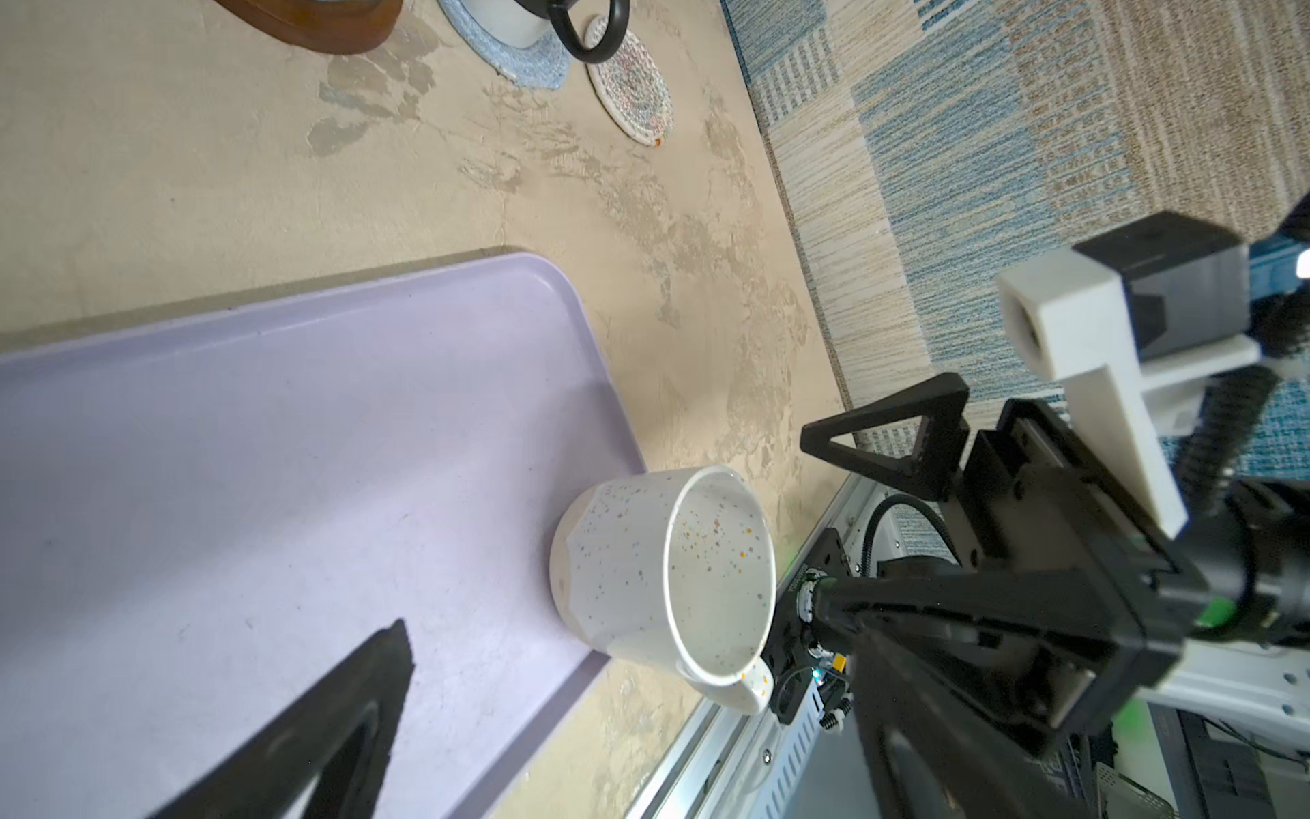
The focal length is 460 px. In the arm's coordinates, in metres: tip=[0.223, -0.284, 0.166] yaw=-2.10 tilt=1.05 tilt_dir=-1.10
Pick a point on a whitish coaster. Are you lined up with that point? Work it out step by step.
Whitish coaster: at (632, 93)
Where the gripper would land if lowered vertically: (383, 618)
Gap right in the image ≈ 0.132 m
Gap up in the image ≈ 0.379 m
Image right, in the arm's axes = (cos(yaw), sin(yaw)) = (cos(-2.10), sin(-2.10)) = (-0.505, -0.863)
Image up, in the arm's axes = (-sin(yaw), cos(yaw)) = (0.863, -0.505)
Move = gap right × image right + gap up × image up = 0.132 × (-0.505, -0.863) + 0.379 × (0.863, -0.505) = (0.260, -0.305) m
Goal = tip + move = (0.223, -0.284) + (0.260, -0.305) = (0.483, -0.589) m
Distance to move = √(0.260² + (-0.305)²) = 0.401 m
Lined up (within 0.02 m)? 0.401 ≥ 0.02, so no
